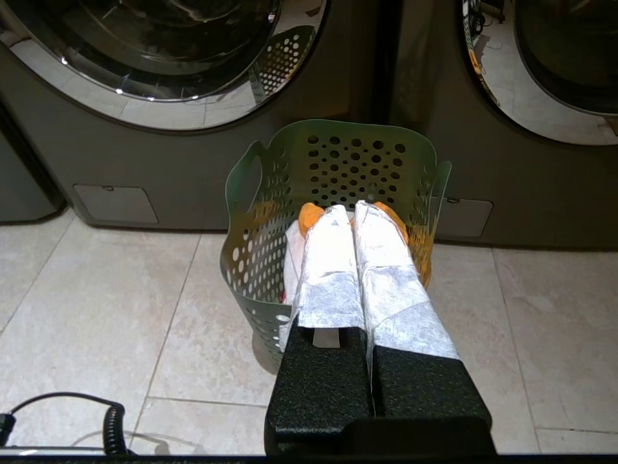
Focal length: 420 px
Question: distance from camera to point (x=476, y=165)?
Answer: I'd estimate 0.752m.

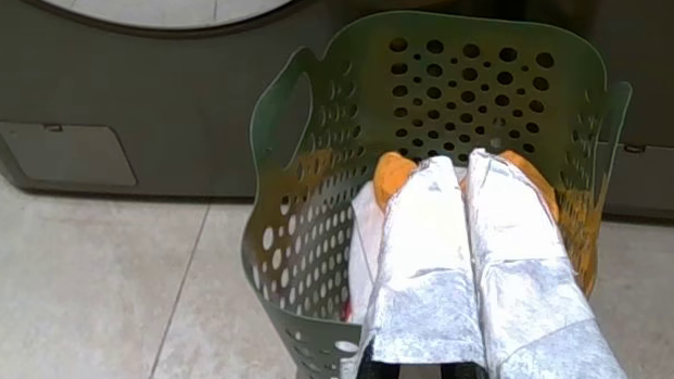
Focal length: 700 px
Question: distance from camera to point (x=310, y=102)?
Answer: I'd estimate 0.670m.

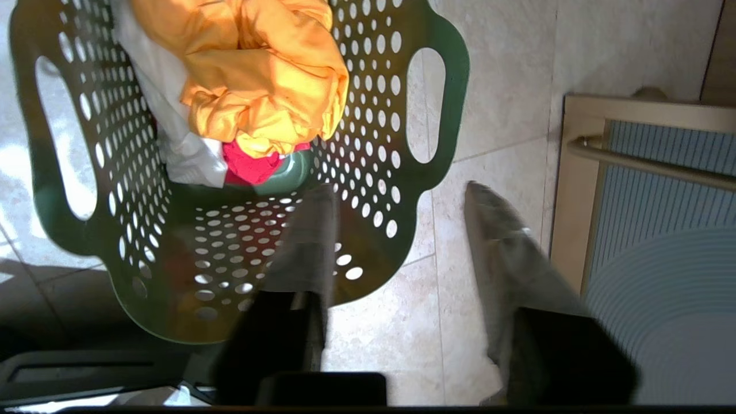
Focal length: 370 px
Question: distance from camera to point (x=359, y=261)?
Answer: I'd estimate 0.421m.

